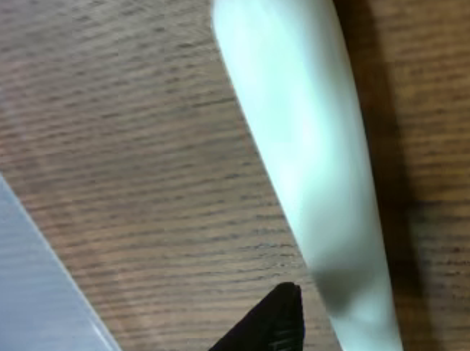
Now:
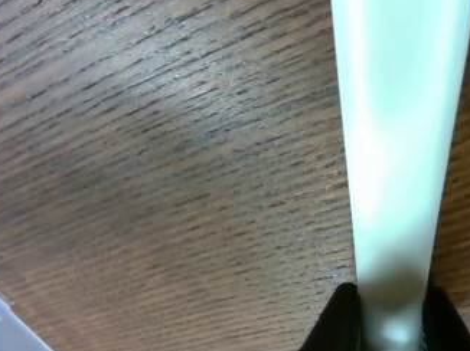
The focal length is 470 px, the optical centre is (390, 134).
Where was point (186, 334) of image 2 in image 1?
[132, 98]
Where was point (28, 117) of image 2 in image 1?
out of view
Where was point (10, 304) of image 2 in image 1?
out of view
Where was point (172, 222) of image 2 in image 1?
out of view
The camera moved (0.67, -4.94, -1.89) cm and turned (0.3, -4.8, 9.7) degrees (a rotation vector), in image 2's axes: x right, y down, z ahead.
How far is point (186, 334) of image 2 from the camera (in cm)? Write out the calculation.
Same point in image 1: (132, 98)
Lens distortion: small
With the camera's turn undone = (132, 98) rotated by (-0.3, 4.8, -9.7) degrees = (179, 141)
Shift in y = 141 − 334 = -193 px
Pixels from centre = 141 − 134 = 7 px
Depth = (focal length × move down − pixels from centre × move ahead) / shift = (470 × (-4.94) − 7 × (-1.89)) / (-193) = (-2321.8 − (-13.23)) / (-193) = -2308.57 / (-193) = 12.0 cm
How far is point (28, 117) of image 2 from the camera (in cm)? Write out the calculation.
Same point in image 1: out of view, so can't triangulate
Depth ≈ 9.7 cm
